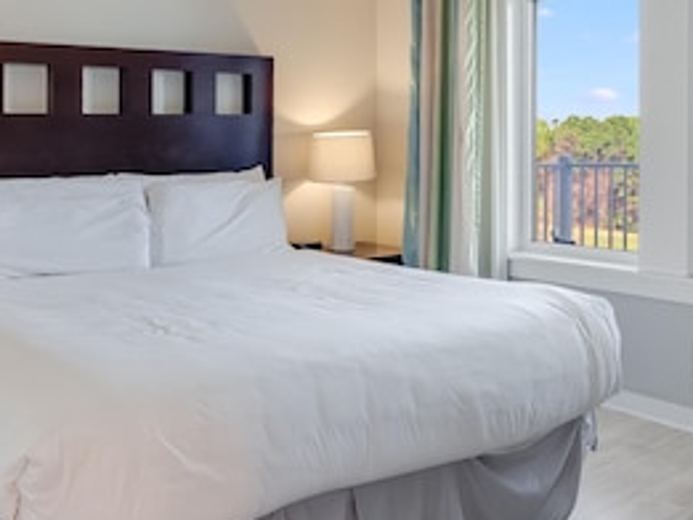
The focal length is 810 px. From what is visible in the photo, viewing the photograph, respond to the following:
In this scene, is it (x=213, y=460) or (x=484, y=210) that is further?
(x=484, y=210)

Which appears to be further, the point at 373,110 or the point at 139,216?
the point at 373,110

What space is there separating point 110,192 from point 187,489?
205 centimetres

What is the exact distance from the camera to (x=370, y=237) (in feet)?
17.1

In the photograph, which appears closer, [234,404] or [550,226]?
[234,404]

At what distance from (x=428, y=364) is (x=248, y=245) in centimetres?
178

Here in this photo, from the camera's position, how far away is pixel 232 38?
4.37 meters

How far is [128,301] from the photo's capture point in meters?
2.78

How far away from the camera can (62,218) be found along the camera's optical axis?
130 inches

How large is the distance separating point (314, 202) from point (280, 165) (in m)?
0.33

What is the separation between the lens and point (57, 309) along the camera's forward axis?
2633mm

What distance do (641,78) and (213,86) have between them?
213 cm

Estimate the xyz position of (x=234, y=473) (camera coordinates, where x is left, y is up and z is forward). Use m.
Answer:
(0.25, -0.46, 1.84)

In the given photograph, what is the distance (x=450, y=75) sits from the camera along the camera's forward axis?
446cm

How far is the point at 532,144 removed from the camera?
177 inches

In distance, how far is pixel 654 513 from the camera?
3072mm

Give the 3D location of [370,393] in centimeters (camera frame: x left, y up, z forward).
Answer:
(-5, -33, 213)

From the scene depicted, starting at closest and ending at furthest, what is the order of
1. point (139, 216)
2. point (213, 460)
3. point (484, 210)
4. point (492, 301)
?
point (213, 460)
point (492, 301)
point (139, 216)
point (484, 210)

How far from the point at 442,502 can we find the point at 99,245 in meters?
1.74

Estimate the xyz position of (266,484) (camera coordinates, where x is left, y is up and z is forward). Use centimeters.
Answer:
(19, -49, 190)

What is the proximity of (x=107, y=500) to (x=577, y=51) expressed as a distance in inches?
137

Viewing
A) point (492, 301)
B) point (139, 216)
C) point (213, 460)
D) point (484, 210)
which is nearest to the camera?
point (213, 460)

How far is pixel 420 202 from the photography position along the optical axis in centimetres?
463
